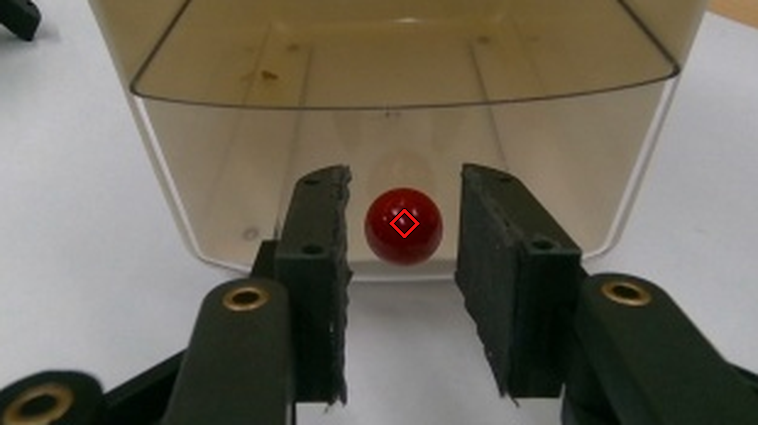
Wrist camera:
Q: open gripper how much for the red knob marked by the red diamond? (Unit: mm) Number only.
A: 14
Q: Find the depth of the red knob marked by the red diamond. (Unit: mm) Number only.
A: 98
